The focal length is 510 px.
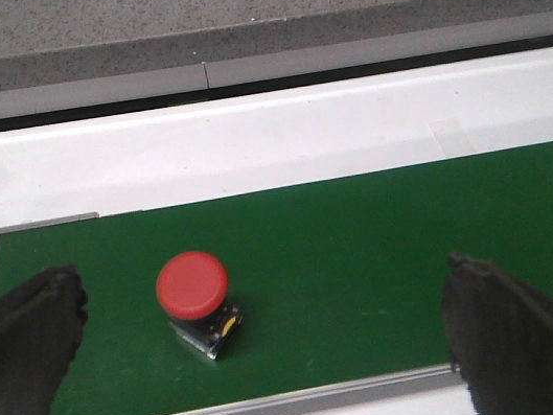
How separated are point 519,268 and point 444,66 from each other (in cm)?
27.6

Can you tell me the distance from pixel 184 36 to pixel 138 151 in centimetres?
12.1

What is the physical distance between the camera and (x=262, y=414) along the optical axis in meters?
0.374

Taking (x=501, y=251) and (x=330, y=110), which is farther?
(x=330, y=110)

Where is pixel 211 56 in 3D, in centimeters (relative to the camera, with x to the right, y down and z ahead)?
(-6.2, -14.3, 47.9)

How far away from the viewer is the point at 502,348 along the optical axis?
0.084 metres

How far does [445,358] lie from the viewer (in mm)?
324

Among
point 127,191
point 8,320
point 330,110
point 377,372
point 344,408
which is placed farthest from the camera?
point 330,110

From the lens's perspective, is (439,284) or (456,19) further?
(456,19)

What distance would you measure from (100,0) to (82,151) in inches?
5.71

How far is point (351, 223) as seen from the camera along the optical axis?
1.232ft

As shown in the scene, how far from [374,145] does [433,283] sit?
0.602 feet

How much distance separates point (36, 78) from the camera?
0.463m

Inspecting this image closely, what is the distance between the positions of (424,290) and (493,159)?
12.7 cm

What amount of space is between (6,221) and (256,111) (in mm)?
256

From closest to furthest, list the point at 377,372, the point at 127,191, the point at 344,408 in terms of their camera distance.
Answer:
the point at 377,372 → the point at 344,408 → the point at 127,191

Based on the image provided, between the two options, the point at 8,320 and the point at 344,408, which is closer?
the point at 8,320

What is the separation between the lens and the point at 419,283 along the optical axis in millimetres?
350

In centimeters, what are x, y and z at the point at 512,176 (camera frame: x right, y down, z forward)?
(17.8, -2.4, 39.3)

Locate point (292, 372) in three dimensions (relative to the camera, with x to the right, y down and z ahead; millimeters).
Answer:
(9, 100, 320)

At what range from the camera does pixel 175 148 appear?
499 mm

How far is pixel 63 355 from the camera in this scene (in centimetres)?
9.0

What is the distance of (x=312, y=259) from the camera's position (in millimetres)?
361
